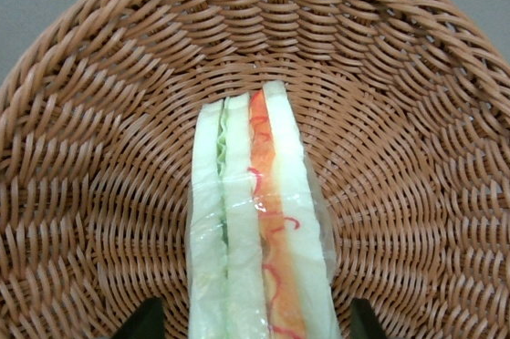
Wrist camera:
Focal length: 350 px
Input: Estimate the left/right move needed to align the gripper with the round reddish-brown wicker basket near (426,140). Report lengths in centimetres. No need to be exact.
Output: 10 to the right
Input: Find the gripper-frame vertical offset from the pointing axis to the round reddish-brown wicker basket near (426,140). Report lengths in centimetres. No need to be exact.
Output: 8 up
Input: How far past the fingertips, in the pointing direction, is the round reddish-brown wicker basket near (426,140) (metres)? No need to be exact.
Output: 0.06
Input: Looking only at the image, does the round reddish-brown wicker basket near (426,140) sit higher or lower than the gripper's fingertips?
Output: higher
